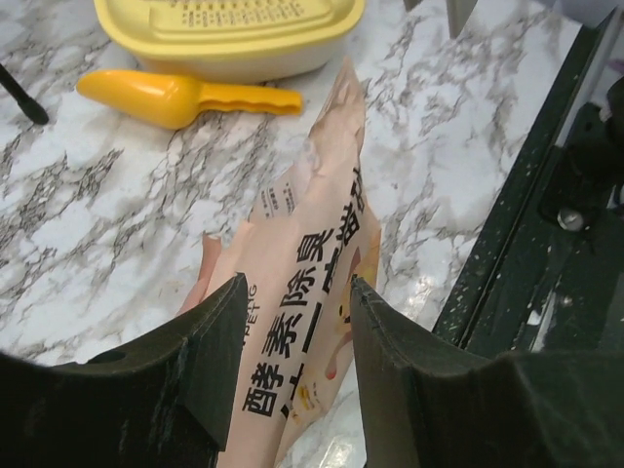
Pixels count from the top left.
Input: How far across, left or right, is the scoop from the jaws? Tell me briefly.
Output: Probably 14.1 cm left.
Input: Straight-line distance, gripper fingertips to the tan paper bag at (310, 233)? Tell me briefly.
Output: My estimate: 7.7 cm.
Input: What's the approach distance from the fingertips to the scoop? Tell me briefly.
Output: Around 26.9 cm forward.
